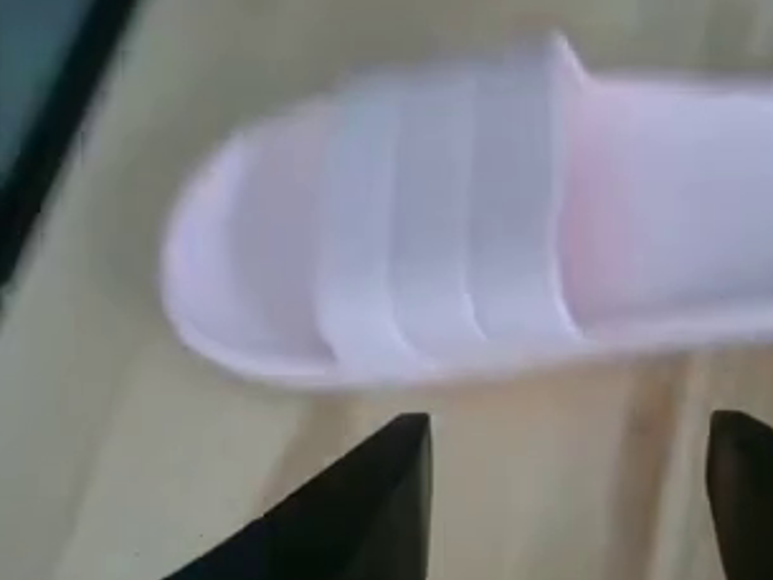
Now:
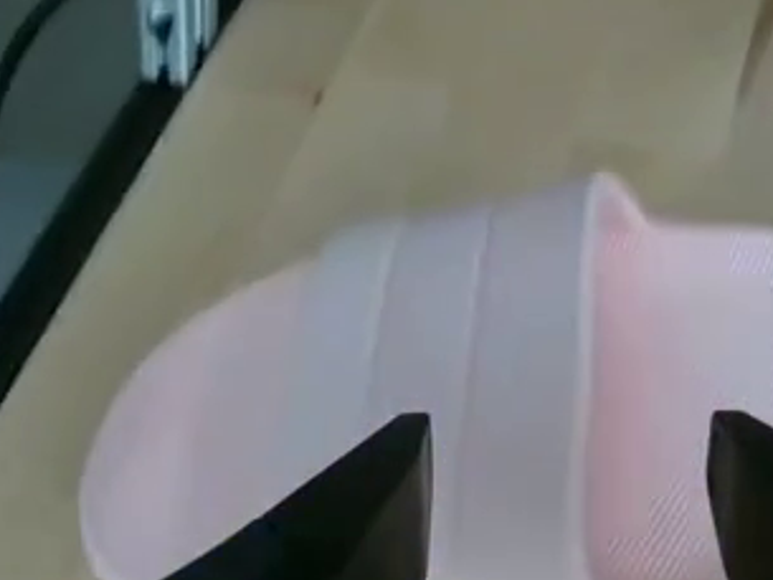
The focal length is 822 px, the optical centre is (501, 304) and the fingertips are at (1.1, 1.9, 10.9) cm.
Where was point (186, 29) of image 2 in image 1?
out of view
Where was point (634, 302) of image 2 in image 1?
[584, 137]
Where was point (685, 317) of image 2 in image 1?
[619, 146]
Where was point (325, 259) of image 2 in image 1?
[341, 106]
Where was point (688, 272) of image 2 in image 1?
[619, 111]
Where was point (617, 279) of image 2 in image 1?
[572, 123]
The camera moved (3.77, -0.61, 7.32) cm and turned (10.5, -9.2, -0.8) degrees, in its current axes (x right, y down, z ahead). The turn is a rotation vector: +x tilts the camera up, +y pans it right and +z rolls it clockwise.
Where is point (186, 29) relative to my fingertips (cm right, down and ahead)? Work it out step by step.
Same point in image 1: out of view, so can't triangulate
Depth by eye: about 29.4 cm
Right of the camera = (x - centre x) * depth / focal length = (186 - 501) * 29.4 / 822 = -11.3 cm
Down from the camera = (y - centre y) * depth / focal length = (29 - 304) * 29.4 / 822 = -9.8 cm
Offset = (right, down, depth) - fingertips = (-11.3, -9.8, 29.4) - (1.1, 1.9, 10.9) = (-12.4, -11.7, 18.5) cm
Between the fingers? no
